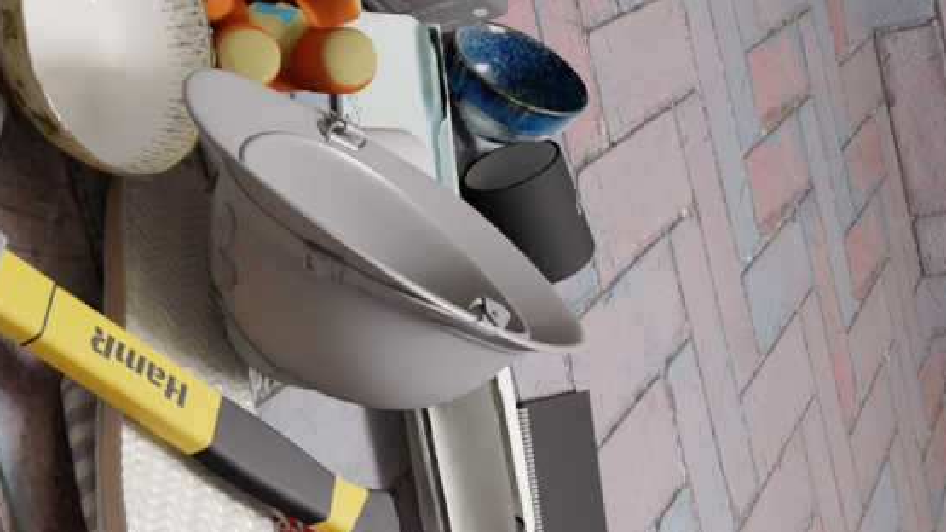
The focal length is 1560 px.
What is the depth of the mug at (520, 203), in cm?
119.1
